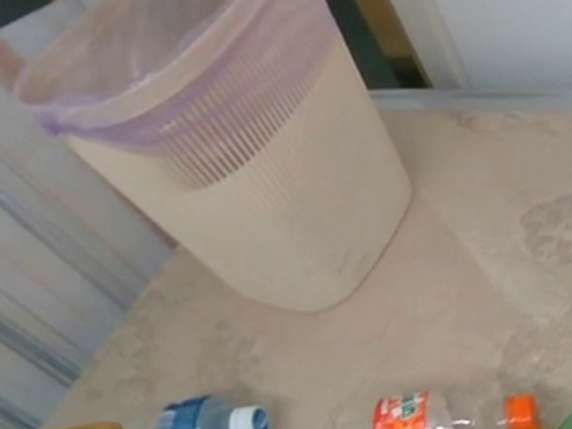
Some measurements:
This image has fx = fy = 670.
Query: What distance is there between the spot at pixel x=104, y=111 and the spot at pixel x=411, y=245? In cm, please. Just the number.
Result: 32.3
Query: what is distance between the spot at pixel x=390, y=31 and the spot at pixel x=273, y=45
In cm, please. Just the number.
Result: 40.8
Query: How far away from the viewer does the spot at pixel x=411, y=245 sit? In cm, please. Just the number.
Result: 66.9
Query: how far is the spot at pixel x=65, y=155 from the spot at pixel x=140, y=308 in real life
In cm, please. Just the number.
Result: 20.8
Query: ok so the spot at pixel x=65, y=155 and the spot at pixel x=162, y=169, which one is further away from the camera in this shot
Result: spot at pixel x=65, y=155
Query: In terms of distance from the camera, does the spot at pixel x=273, y=45 exceed the spot at pixel x=140, y=308? (Y/N)
Result: N
Query: is the spot at pixel x=390, y=31 further away than 60 centimeters from cam
(Y/N)
Result: Y
Query: Depth reading at the spot at pixel x=104, y=111? In cm, please. Just the number.
Result: 50.1
